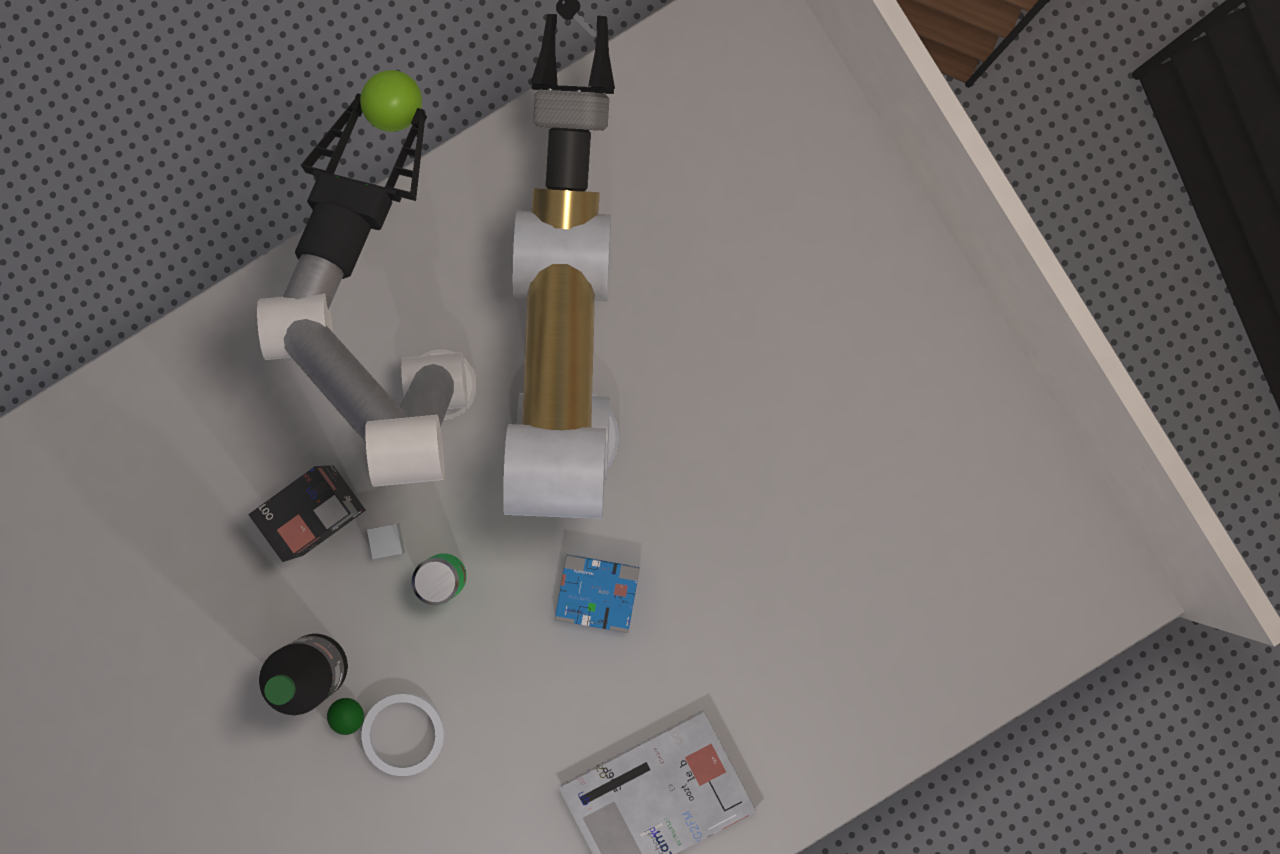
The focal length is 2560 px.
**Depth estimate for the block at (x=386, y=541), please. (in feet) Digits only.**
10

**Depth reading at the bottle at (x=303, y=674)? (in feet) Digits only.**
9

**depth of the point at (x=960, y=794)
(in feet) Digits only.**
12

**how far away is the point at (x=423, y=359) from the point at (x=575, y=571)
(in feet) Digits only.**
1

